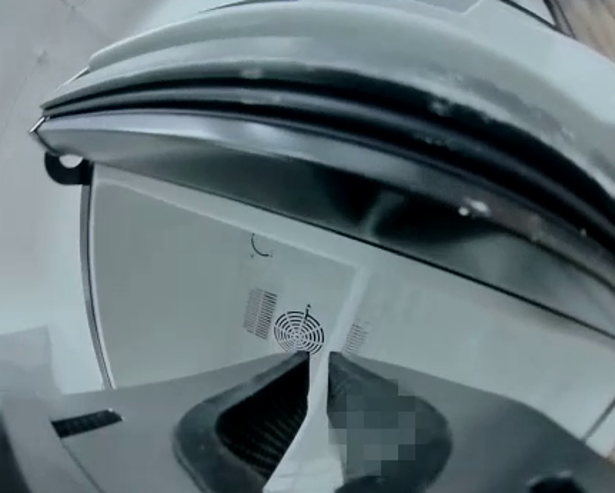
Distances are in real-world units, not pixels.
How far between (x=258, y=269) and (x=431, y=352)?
0.289 meters

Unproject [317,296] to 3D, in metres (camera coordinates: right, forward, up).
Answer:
(0.015, 0.310, -0.073)

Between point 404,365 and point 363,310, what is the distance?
0.363 ft

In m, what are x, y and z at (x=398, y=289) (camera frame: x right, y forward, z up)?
(0.128, 0.284, -0.060)

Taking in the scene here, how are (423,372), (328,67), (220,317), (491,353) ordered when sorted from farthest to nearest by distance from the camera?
(220,317) → (423,372) → (491,353) → (328,67)

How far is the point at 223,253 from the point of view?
28.9 centimetres

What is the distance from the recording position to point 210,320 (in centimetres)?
30.4

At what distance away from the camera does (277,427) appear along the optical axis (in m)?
0.076

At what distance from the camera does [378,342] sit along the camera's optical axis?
296 mm

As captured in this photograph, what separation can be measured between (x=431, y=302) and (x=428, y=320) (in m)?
0.028

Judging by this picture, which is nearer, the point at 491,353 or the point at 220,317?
the point at 491,353

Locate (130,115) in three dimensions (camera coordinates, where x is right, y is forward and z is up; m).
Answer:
(-0.049, 0.044, 0.036)

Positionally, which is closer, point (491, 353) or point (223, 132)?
point (223, 132)

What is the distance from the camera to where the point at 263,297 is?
1.087 ft

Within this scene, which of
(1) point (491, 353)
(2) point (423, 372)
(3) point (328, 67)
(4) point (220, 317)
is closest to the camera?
(3) point (328, 67)

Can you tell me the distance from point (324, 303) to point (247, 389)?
248mm

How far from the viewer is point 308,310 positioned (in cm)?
31.4

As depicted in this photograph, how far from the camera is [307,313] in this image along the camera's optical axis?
31.4 cm

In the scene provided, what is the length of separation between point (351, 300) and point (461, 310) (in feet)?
0.516

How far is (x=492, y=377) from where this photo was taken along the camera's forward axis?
18.0 centimetres

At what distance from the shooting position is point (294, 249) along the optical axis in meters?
0.309

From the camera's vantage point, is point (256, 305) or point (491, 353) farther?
point (256, 305)

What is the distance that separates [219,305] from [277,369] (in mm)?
266
